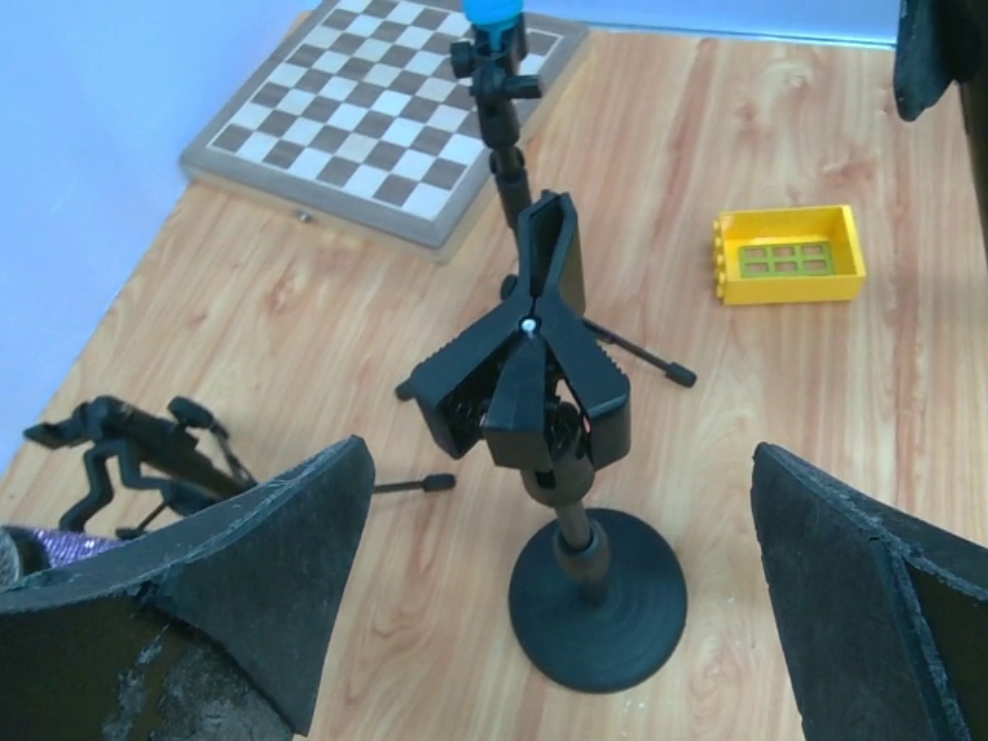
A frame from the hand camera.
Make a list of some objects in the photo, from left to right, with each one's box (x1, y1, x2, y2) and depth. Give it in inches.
- black tripod stand: [25, 395, 455, 540]; 12.1 in
- checkered chessboard: [184, 0, 587, 261]; 24.0 in
- black tripod stand: [395, 17, 696, 401]; 12.9 in
- black tripod stand: [409, 193, 687, 692]; 15.5 in
- yellow plastic box: [713, 205, 866, 306]; 20.3 in

